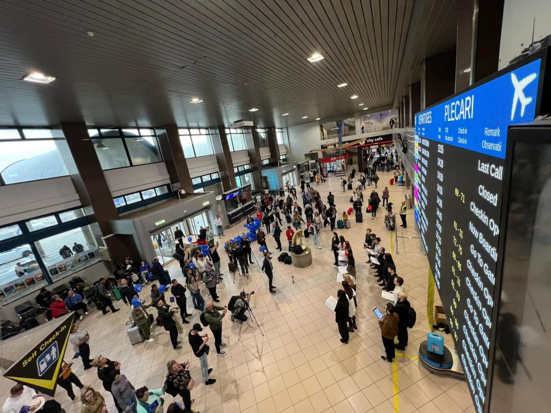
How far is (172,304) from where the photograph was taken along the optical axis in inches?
356

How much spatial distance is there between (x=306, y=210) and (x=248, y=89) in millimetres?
7086

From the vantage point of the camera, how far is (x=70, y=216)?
11164 mm

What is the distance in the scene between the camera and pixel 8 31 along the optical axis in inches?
153

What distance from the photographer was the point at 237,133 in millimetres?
23688

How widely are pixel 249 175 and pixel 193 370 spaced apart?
20821 mm

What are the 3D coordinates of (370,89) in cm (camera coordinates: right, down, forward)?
(566, -698, 1416)

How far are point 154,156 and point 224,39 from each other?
476 inches

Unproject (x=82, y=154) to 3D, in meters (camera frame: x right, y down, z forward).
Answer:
(-8.78, -2.35, 10.83)

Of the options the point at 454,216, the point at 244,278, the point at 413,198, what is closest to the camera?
the point at 454,216

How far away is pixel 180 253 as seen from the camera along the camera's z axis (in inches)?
432

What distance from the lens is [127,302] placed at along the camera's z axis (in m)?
9.05

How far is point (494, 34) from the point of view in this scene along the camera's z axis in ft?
10.3

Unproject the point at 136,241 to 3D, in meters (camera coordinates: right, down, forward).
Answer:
(-6.64, 1.65, 11.34)

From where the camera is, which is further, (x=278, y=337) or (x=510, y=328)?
(x=278, y=337)

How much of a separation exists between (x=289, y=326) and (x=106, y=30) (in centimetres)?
783

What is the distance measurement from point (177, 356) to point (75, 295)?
5.35 metres

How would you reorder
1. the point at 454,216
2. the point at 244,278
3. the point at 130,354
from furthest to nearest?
1. the point at 244,278
2. the point at 130,354
3. the point at 454,216

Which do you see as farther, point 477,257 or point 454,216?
point 454,216

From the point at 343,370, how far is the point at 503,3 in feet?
21.6

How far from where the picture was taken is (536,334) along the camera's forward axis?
1015 millimetres

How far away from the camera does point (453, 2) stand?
12.1 feet

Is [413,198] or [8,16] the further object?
[413,198]
